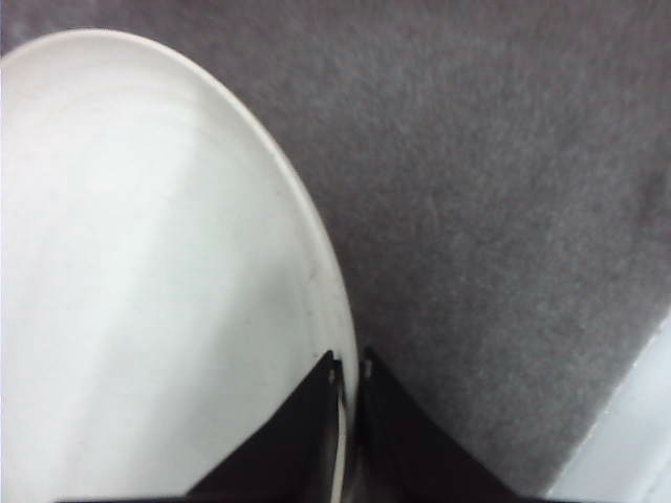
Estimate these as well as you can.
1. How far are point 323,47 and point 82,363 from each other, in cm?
About 14.4 cm
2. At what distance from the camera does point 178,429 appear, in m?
About 0.158 m
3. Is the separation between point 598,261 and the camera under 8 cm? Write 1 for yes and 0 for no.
0
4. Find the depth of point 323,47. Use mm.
About 158 mm
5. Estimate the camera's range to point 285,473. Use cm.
About 7.3 cm
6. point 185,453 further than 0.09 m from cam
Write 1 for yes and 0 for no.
1
